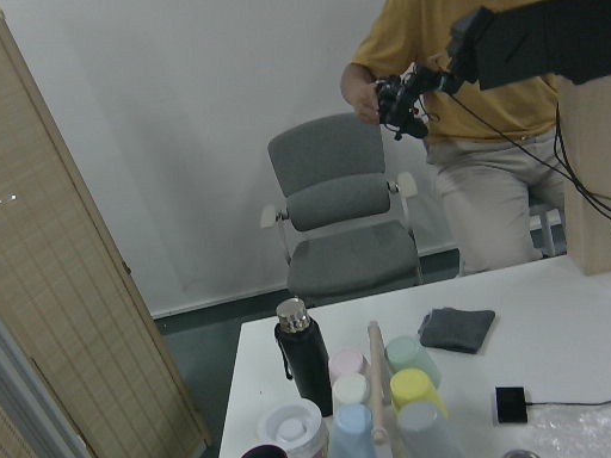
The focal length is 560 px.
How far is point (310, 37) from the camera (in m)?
2.125
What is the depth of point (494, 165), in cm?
149.3
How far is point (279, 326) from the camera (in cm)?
95.2
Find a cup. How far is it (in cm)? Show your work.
Location: (431, 445)
Edge pixels: (405, 451), (450, 426)
Apparent size = √((450 − 405)² + (451 − 426)²) = 51 px
Physical size ≈ 6.9 cm
Distance = focal length × physical size / apparent size = 560 × 6.9 / 51 = 75.8 cm
